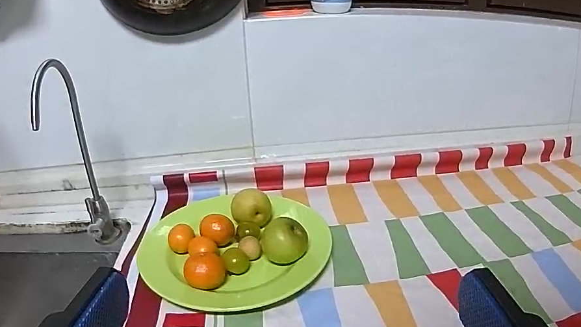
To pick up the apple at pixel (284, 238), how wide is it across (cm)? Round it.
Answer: 5 centimeters.
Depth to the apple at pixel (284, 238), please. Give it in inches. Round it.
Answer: 16 inches.
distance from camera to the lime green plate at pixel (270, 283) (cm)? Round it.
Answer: 39 centimeters.
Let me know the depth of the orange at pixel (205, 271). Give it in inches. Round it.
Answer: 15 inches.
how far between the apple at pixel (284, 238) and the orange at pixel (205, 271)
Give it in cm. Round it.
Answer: 9 centimeters.
